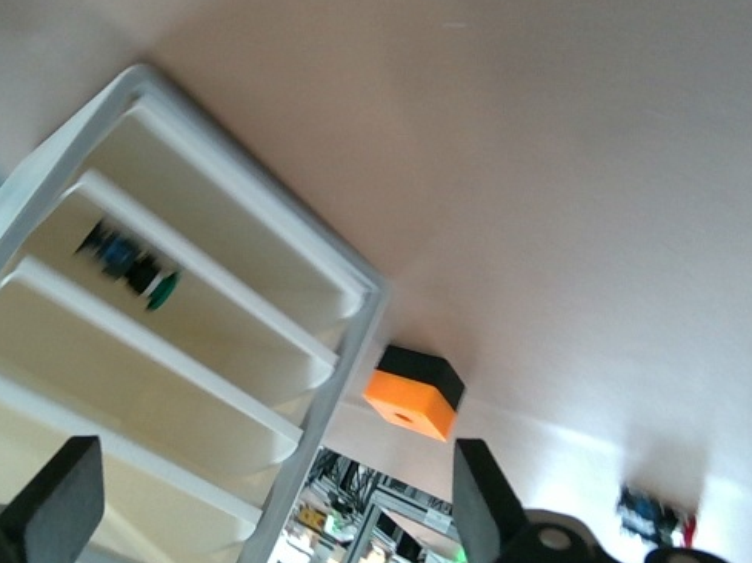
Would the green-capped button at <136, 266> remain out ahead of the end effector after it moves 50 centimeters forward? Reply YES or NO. NO.
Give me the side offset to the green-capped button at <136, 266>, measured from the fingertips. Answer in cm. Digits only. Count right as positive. -13.0
